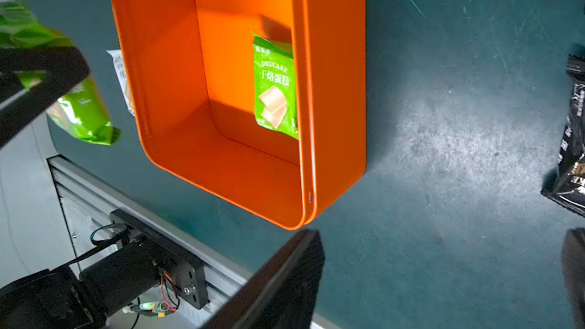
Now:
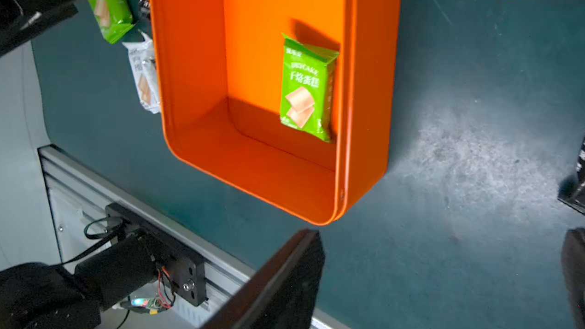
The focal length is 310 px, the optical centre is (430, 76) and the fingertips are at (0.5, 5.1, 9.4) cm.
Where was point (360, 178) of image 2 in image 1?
[333, 178]
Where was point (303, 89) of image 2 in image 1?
[275, 88]
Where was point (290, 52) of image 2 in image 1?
[259, 50]
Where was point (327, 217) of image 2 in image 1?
[298, 221]
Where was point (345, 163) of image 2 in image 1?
[310, 163]
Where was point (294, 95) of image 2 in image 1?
[266, 94]
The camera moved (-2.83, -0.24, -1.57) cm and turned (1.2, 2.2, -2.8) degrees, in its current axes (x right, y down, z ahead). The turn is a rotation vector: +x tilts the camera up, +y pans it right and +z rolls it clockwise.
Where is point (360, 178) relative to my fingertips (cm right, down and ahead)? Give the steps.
Same point in image 1: (333, 178)
Lens distortion: small
Without the rotation = (333, 178) rotated by (-1.2, -2.2, 2.8) degrees = (314, 181)
Parallax in x = 314 − 360 = -46 px
Pixels from centre = 314 − 430 = -116 px
Depth = (focal length × move right − pixels from centre × move ahead) / parallax = (310 × (-2.83) − (-116) × (-1.57)) / (-46) = (-877.3 − 182.12) / (-46) = -1059.42 / (-46) = 23.0 cm
Right of the camera ≈ -5.1 cm
Down from the camera ≈ 7.1 cm
From the fingertips = (right, down, depth) − fingertips = (-5.1, 7.1, 23.0) − (0.5, 5.1, 9.4) = (-5.6, 2.0, 13.6) cm
Between the fingers? no
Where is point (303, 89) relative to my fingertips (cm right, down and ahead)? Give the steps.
Same point in image 1: (275, 88)
Lens distortion: small
Without the rotation = (275, 88) rotated by (-1.2, -2.2, 2.8) degrees = (259, 87)
Parallax in x = 259 − 303 = -44 px
Pixels from centre = 259 − 430 = -171 px
Depth = (focal length × move right − pixels from centre × move ahead) / parallax = (310 × (-2.83) − (-171) × (-1.57)) / (-44) = (-877.3 − 268.47) / (-44) = -1145.77 / (-44) = 26.0 cm
Right of the camera = (x − centre x) × depth / focal length = (303 − 430) × 26.0 / 310 = -10.7 cm
Down from the camera = (y − centre y) × depth / focal length = (89 − 76) × 26.0 / 310 = 1.1 cm
From the fingertips = (right, down, depth) − fingertips = (-10.7, 1.1, 26.0) − (0.5, 5.1, 9.4) = (-11.2, -4.0, 16.6) cm
Between the fingers? no
